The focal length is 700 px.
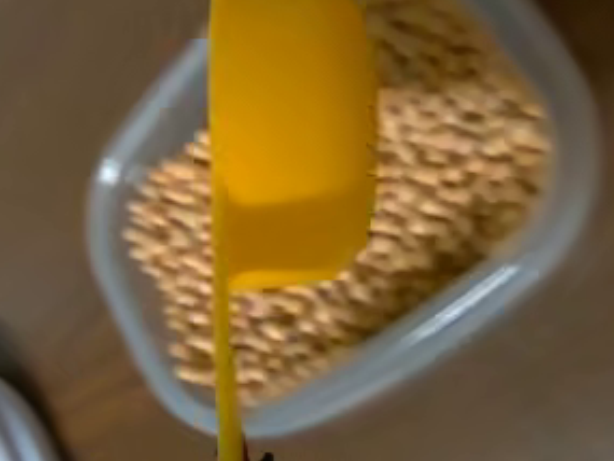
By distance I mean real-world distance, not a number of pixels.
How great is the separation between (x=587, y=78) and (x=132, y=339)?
17.2cm

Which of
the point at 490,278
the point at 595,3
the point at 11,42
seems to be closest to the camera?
the point at 490,278

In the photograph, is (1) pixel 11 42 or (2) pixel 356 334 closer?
(2) pixel 356 334

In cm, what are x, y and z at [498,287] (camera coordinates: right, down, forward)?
(4.7, 1.5, 17.9)

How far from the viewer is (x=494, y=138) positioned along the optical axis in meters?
0.210

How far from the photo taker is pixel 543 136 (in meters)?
0.201

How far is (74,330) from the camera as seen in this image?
0.363 m

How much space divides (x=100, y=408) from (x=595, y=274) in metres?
0.245

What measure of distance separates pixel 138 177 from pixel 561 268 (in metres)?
0.147

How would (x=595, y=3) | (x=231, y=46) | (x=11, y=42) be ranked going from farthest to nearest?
(x=11, y=42), (x=595, y=3), (x=231, y=46)

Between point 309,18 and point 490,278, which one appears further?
point 490,278

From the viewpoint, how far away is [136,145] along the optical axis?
0.241 metres

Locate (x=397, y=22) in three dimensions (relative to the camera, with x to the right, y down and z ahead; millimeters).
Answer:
(26, -62, 219)

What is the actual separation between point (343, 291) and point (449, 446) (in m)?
0.077

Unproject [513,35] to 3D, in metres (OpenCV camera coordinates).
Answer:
(0.048, -0.046, 0.178)

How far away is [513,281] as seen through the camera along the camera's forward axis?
0.584 feet

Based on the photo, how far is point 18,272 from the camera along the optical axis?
1.276 feet

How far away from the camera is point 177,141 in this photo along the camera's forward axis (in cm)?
24.6

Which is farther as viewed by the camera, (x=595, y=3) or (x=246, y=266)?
(x=595, y=3)

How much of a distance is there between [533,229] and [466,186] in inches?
1.66

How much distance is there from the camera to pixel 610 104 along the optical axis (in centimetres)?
23.4

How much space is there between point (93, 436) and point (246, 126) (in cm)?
28.9

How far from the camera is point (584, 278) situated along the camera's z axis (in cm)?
23.5
